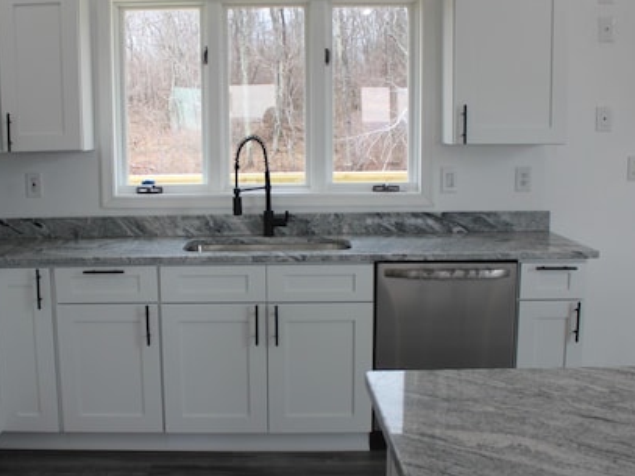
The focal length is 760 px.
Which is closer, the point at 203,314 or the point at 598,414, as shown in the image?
the point at 598,414

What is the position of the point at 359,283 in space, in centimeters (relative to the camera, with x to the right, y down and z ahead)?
(17, 19, 317)

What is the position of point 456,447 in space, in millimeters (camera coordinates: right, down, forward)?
(236, 358, 1326)

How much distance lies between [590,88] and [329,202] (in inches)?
52.2

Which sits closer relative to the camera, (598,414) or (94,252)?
(598,414)

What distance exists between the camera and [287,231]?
12.1 feet

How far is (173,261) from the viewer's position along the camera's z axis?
10.2ft

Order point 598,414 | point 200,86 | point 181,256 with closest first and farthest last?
1. point 598,414
2. point 181,256
3. point 200,86

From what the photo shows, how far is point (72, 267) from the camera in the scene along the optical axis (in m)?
3.12

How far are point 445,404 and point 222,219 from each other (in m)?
2.30

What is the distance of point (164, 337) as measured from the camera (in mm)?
3172

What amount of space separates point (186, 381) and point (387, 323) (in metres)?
0.88

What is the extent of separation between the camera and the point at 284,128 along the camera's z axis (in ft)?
12.3

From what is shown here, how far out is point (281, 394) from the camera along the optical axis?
3.23 metres

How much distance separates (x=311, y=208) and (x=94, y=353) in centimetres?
124

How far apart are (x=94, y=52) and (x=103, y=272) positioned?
1.11m

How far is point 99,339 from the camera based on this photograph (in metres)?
3.17

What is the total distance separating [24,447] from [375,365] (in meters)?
1.59

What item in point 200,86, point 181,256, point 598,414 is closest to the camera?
point 598,414

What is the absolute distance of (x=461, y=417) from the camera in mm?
1464

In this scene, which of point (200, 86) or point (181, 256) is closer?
point (181, 256)

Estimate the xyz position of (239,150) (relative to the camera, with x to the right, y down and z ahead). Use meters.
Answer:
(-0.36, -0.41, 3.53)

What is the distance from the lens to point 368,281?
10.4ft
